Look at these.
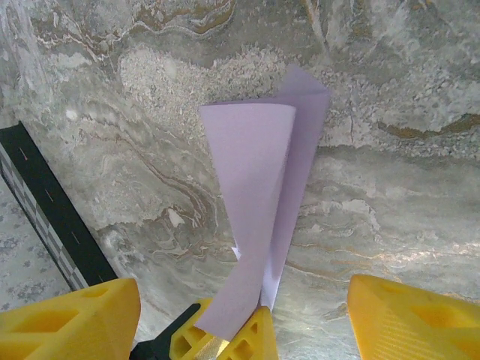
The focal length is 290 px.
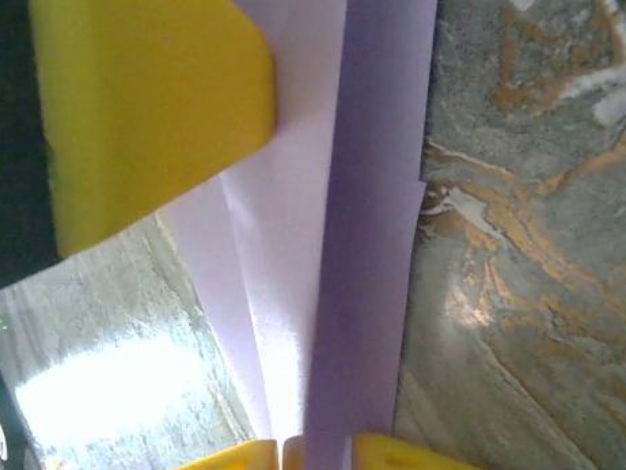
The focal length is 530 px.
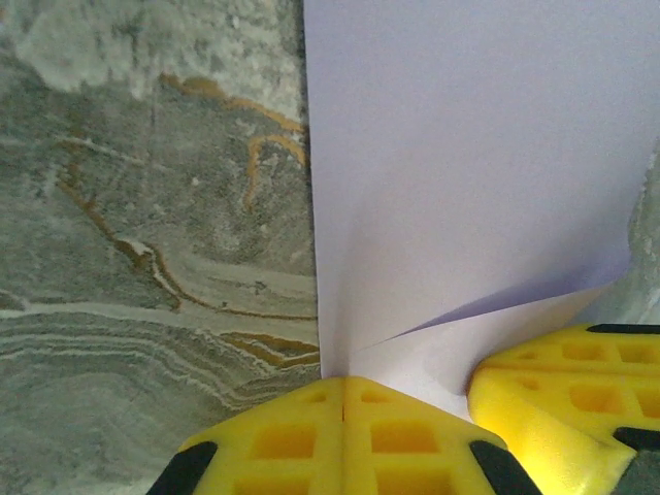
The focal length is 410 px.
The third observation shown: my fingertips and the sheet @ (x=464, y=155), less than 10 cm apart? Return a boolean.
true
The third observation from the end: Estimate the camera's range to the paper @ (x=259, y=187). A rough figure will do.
17 cm
